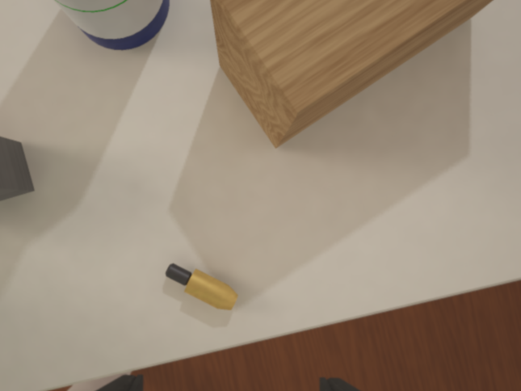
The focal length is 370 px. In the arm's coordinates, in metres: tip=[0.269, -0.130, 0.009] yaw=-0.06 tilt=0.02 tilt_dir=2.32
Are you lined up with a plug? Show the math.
Plug: at (203, 287)
Spot straight below the gripper: (234, 315)
Gap right in the image ≈ -0.017 m
Gap up in the image ≈ 0.019 m
Image right, in the arm's axes = (cos(yaw), sin(yaw)) = (cos(-0.06), sin(-0.06)) = (0.998, -0.060)
Image up, in the arm's axes = (-sin(yaw), cos(yaw)) = (0.060, 0.998)
Move = gap right × image right + gap up × image up = -0.017 × (0.998, -0.060) + 0.019 × (0.060, 0.998) = (-0.016, 0.020) m
Goal = tip + move = (0.269, -0.130) + (-0.016, 0.020) = (0.253, -0.110) m
Length of the move = √((-0.016)² + 0.020²) = 0.026 m
Lined up (within 0.02 m)? 0.026 ≥ 0.02, so no
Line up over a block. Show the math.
Block: at (328, 39)
Spot straight below the gripper: (234, 315)
Gap right in the image ≈ 0.034 m
Gap up in the image ≈ 0.125 m
Image right, in the arm's axes = (cos(yaw), sin(yaw)) = (cos(-0.06), sin(-0.06)) = (0.998, -0.060)
Image up, in the arm's axes = (-sin(yaw), cos(yaw)) = (0.060, 0.998)
Move = gap right × image right + gap up × image up = 0.034 × (0.998, -0.060) + 0.125 × (0.060, 0.998) = (0.041, 0.123) m
Goal = tip + move = (0.269, -0.130) + (0.041, 0.123) = (0.310, -0.007) m
Length of the move = √(0.041² + 0.123²) = 0.130 m
Already lined up (within 0.02 m)? 0.130 ≥ 0.02, so no
